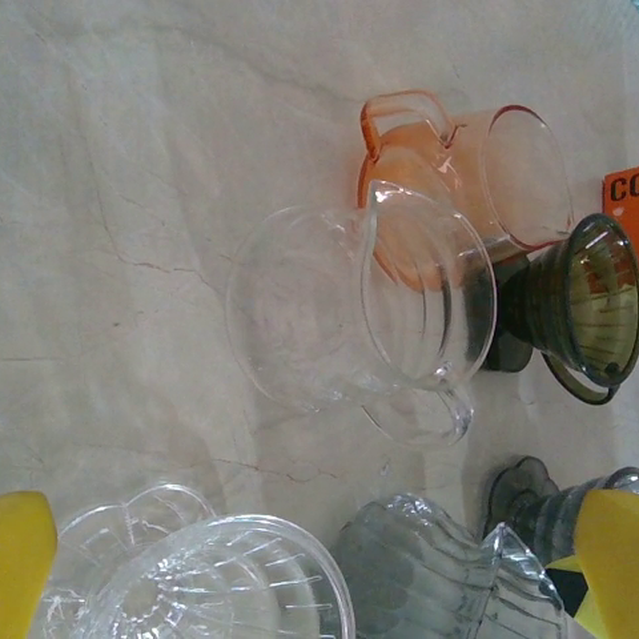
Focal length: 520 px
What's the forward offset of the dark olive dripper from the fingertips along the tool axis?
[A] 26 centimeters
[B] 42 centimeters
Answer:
A
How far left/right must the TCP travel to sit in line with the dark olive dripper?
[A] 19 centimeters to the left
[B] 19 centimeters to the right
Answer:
B
